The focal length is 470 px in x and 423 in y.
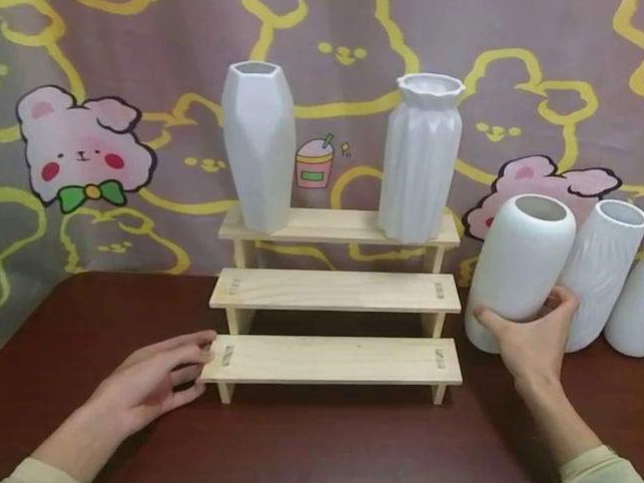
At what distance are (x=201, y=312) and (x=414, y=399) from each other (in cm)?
35.4

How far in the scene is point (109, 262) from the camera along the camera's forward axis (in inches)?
30.58

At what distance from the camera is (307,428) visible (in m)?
0.566

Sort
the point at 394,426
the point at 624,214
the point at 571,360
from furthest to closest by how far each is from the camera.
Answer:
1. the point at 571,360
2. the point at 394,426
3. the point at 624,214

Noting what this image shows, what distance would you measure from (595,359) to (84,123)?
759mm

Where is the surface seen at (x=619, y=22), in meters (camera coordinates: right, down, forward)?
(0.302, -0.248, 0.431)

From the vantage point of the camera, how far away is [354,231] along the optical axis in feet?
1.923

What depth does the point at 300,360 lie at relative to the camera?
1.871 feet

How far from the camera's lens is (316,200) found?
25.35 inches

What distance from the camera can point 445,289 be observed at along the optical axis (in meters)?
0.583

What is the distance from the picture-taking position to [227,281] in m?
0.604

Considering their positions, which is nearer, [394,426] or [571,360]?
[394,426]

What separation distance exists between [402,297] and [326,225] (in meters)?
0.136

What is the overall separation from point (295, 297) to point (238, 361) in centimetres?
10.2

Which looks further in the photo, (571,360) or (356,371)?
(571,360)

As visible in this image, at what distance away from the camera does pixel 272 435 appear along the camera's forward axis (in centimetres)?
56.3

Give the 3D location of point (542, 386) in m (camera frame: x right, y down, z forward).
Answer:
(0.225, 0.164, 0.467)

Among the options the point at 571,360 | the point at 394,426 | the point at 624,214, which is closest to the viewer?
the point at 624,214

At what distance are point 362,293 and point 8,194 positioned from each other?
422 millimetres

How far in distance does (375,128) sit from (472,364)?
36.2 centimetres

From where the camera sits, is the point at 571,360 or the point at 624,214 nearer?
the point at 624,214

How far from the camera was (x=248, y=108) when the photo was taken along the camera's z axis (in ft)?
1.532

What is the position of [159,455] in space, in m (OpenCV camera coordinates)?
(-0.169, 0.251, 0.550)
